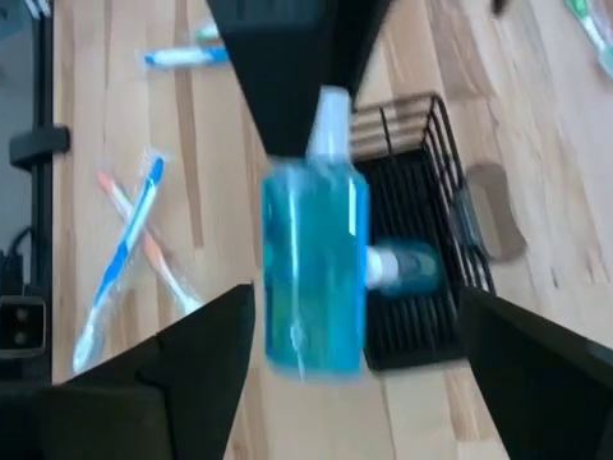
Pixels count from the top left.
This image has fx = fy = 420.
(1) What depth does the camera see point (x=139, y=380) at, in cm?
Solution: 6.1 cm.
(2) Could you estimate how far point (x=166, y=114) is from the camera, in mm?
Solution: 387 mm.
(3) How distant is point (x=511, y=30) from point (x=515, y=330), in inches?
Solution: 14.1 in.
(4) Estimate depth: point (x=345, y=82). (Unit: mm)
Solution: 132 mm.
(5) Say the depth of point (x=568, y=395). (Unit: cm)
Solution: 6.5 cm.
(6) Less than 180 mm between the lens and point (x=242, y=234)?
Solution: No.
